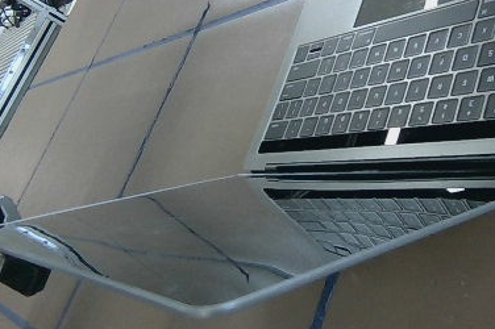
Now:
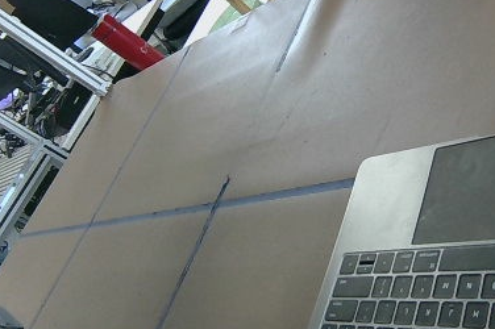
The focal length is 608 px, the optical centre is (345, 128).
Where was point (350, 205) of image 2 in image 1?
[305, 7]
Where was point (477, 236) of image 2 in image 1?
[407, 9]
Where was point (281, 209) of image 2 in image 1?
[251, 22]
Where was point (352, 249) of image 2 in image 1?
[304, 41]
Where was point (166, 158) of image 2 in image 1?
out of view
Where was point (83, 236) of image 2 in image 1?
[84, 76]
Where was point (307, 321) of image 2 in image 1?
[264, 105]
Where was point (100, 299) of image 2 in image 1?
[99, 123]
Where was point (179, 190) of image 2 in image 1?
[166, 23]
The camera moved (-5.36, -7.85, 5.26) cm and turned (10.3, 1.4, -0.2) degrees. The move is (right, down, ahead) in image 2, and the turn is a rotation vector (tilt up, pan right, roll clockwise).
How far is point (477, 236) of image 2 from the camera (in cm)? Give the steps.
In image 1: (407, 9)
Lens distortion: small
With the camera's turn undone = (407, 9) rotated by (-10.3, -1.4, 0.2) degrees = (391, 120)
Disparity in y = 120 - 236 = -116 px
Pixels from centre = 120 - 128 = -8 px
Depth = (focal length * move down - pixels from centre * move ahead) / disparity = (608 * (-7.85) - (-8) * 5.26) / (-116) = (-4772.8 - (-42.08)) / (-116) = -4730.72 / (-116) = 40.8 cm
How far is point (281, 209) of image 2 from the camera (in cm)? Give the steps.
In image 1: (251, 22)
Lens distortion: small
With the camera's turn undone = (251, 22) rotated by (-10.3, -1.4, 0.2) degrees = (237, 132)
Disparity in y = 132 - 209 = -77 px
Pixels from centre = 132 - 128 = 4 px
Depth = (focal length * move down - pixels from centre * move ahead) / disparity = (608 * (-7.85) - 4 * 5.26) / (-77) = (-4772.8 - 21.04) / (-77) = -4793.84 / (-77) = 62.3 cm
